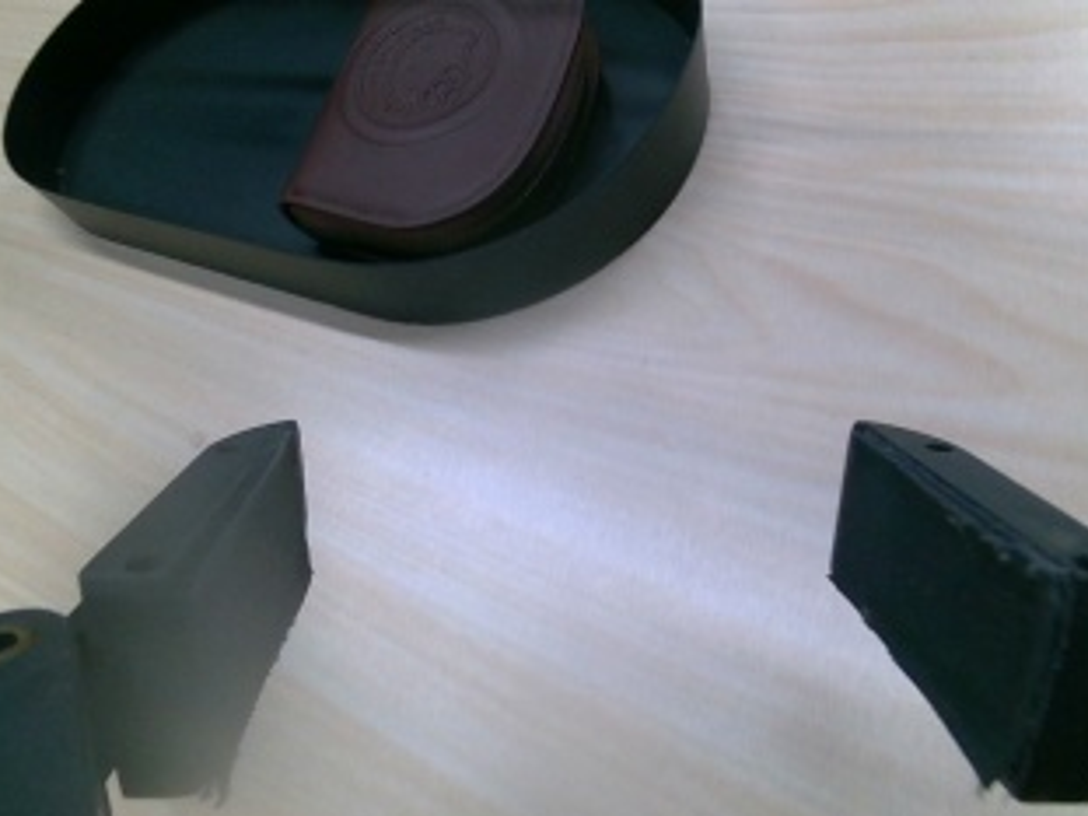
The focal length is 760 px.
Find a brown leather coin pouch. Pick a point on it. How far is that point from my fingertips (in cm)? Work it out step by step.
Where the fingertips would meet: at (562, 464), depth ≈ 11.2 cm
Brown leather coin pouch: at (456, 117), depth ≈ 22.1 cm
Ahead = object depth - fingertip depth = 22.1 - 11.2 = 10.9 cm
Right of the fingertips ≈ -2.2 cm
Down from the fingertips ≈ -9.4 cm
Total distance = √(ahead² + right² + down²) = √(10.9² + (-2.2)² + (-9.4)²) = 14.6 cm
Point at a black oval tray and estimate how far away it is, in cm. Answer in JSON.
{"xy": [173, 92], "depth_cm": 33.7}
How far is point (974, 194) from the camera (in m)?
0.193
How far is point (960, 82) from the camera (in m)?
0.209
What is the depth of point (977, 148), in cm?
19.8
